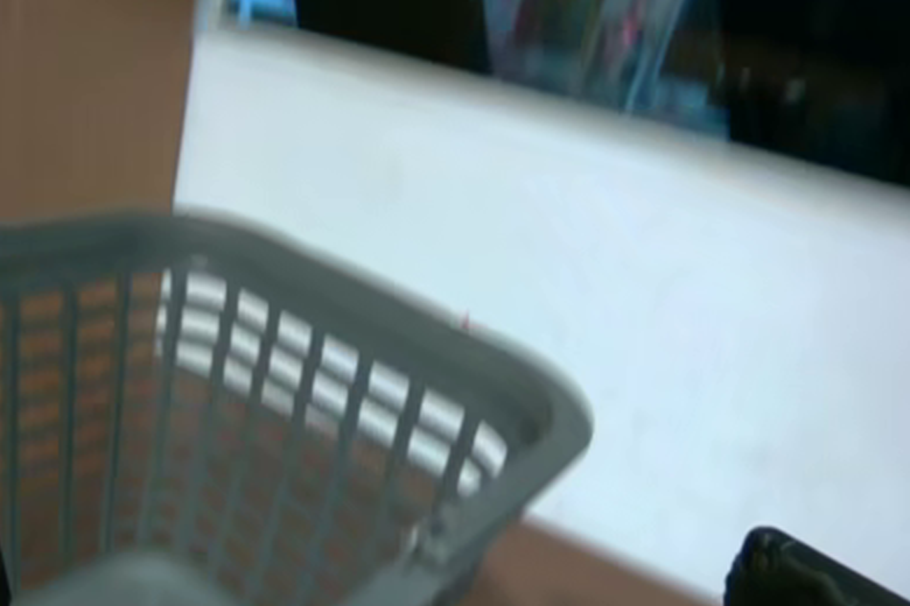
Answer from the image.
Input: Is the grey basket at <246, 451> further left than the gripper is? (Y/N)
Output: Y
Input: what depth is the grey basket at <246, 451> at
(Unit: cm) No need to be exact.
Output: 47
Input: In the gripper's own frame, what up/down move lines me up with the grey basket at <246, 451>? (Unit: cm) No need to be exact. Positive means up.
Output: -22
